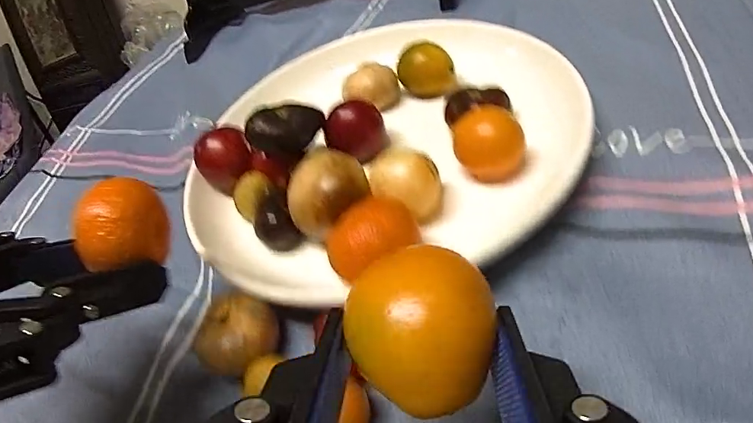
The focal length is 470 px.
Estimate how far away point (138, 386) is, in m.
0.211
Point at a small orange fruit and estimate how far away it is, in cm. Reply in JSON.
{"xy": [122, 222], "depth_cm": 15.4}
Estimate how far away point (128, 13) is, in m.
1.331
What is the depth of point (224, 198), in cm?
28.8
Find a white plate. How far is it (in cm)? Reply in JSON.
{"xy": [482, 222], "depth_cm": 23.9}
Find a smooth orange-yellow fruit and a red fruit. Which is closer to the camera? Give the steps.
Smooth orange-yellow fruit: pixel (418, 312), depth: about 9.8 cm
Red fruit: pixel (354, 129), depth: about 27.4 cm
Depths: 9.8 < 27.4
Closer to the camera: smooth orange-yellow fruit
